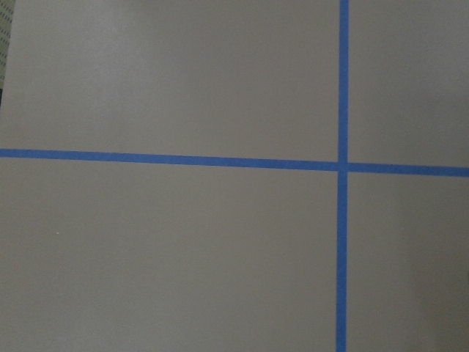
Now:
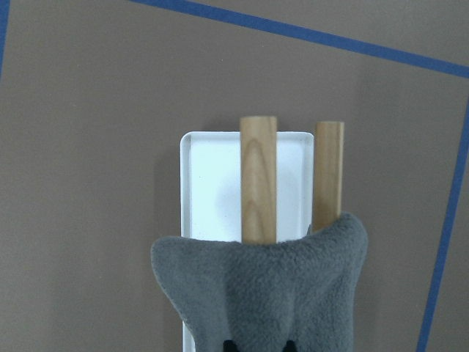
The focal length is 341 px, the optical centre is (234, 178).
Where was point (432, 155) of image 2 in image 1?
out of view
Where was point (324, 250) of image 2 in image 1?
out of view
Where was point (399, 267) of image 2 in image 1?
out of view
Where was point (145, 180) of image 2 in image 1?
out of view
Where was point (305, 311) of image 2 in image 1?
out of view
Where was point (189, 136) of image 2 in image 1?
out of view
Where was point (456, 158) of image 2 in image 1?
out of view
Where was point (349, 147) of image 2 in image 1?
out of view
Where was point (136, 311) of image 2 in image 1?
out of view
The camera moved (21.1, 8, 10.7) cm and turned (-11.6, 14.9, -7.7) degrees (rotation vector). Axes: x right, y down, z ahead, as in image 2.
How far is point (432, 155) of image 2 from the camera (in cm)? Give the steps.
Same point in image 1: out of view, so can't triangulate
Estimated depth: about 30.9 cm
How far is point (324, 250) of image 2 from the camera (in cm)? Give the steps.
Same point in image 1: out of view, so can't triangulate
Estimated depth: about 14.0 cm
